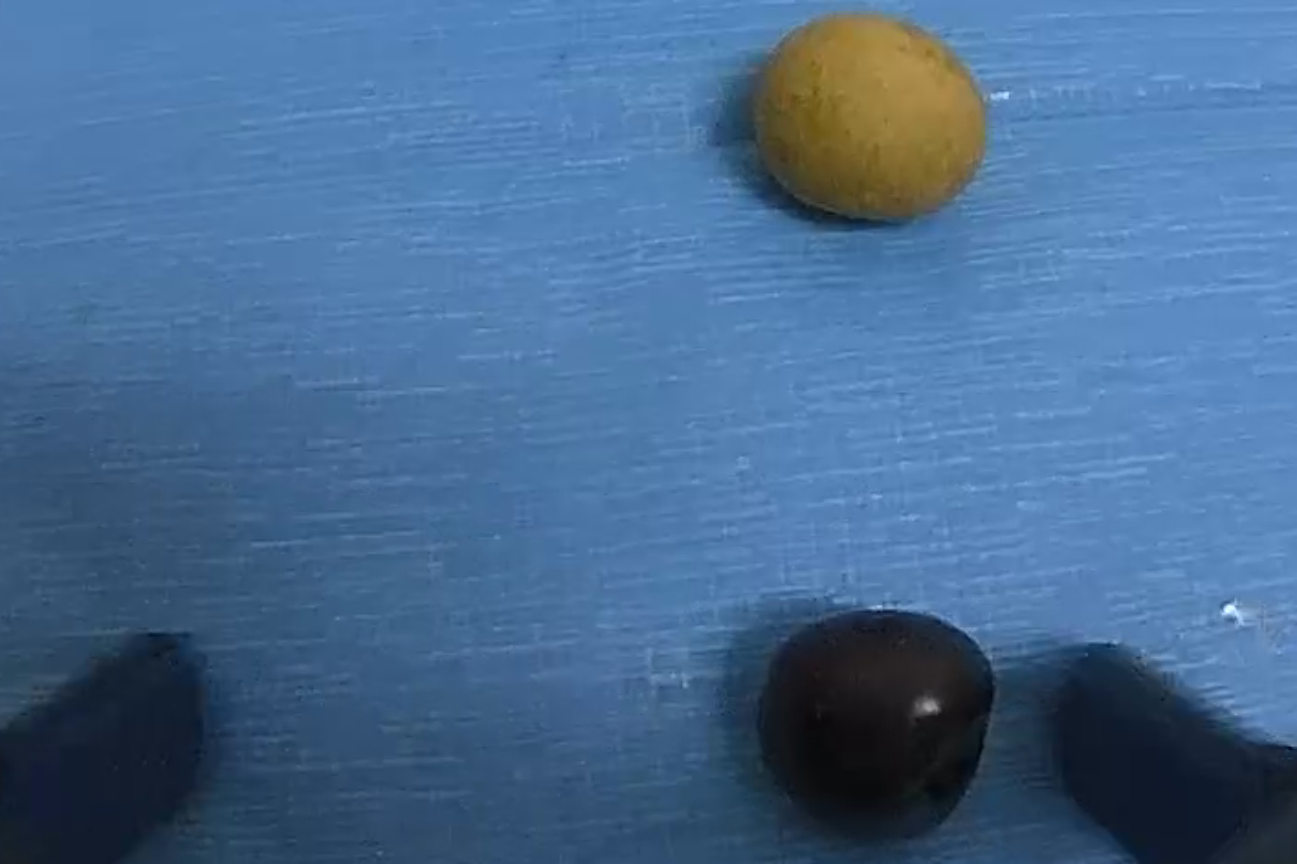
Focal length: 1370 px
Which direction, right or left, would a robot push the blue cloth at (404, 241) to get it to the dark plum? right
Is the dark plum too big across to fit between gripper fingers set to 4.8 centimetres? no
With respect to the picture, does the yellow round fruit at (866, 116) head down or up to reach the dark plum? down
Which way does the yellow round fruit at (866, 116) need to move, left or right, to be horizontally centred in the photo? left
